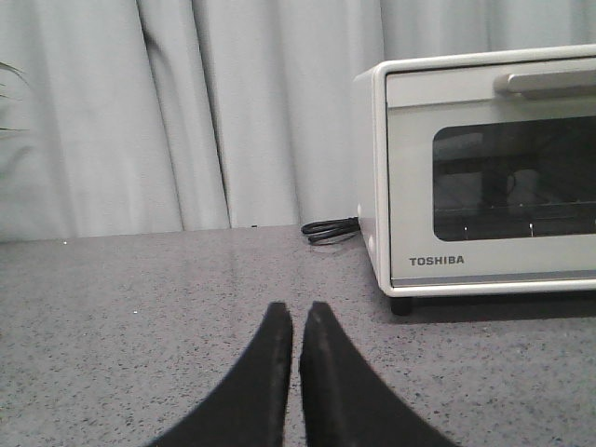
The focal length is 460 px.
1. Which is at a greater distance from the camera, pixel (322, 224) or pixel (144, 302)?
pixel (322, 224)
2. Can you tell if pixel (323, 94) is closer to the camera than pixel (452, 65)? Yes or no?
no
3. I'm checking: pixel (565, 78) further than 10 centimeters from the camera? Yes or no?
yes
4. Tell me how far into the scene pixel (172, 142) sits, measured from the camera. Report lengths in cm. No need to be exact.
69 centimeters
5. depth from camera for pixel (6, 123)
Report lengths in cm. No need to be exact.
68 centimeters
